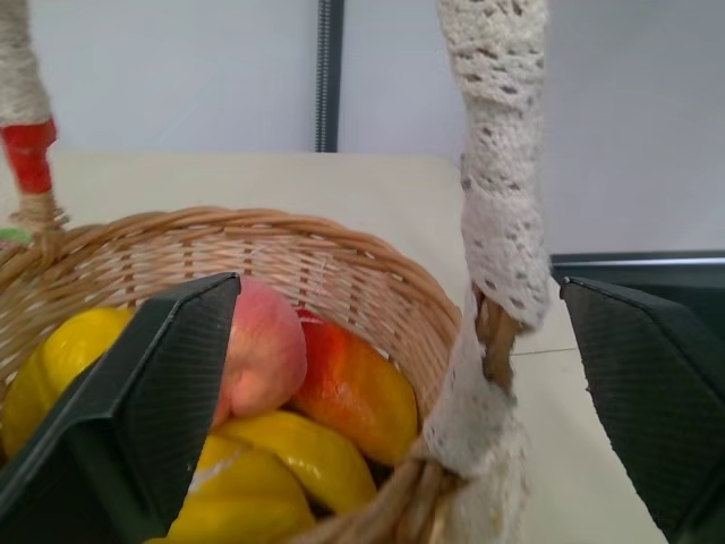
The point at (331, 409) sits 206 mm from the camera.
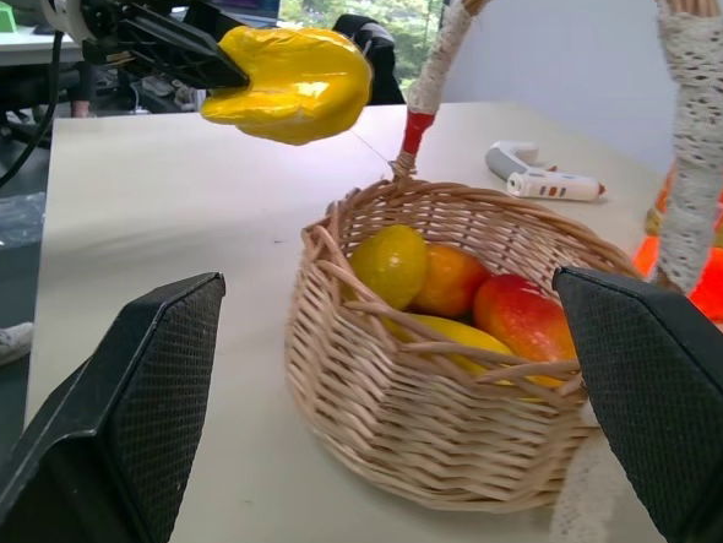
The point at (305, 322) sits 233 mm from the camera.
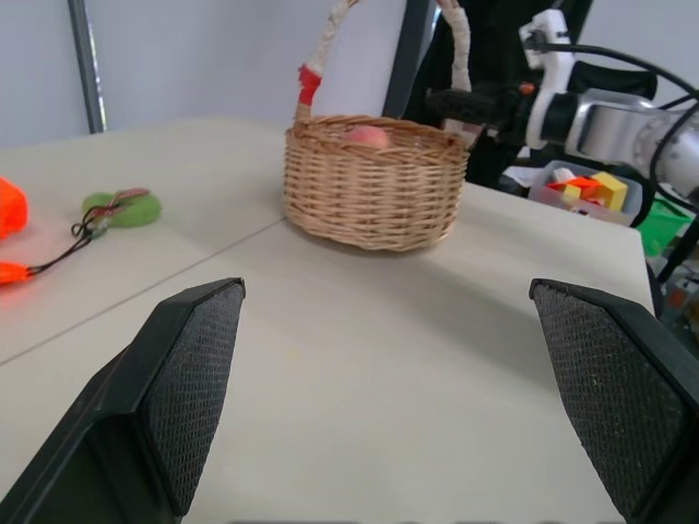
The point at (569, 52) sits 380 mm from the camera.
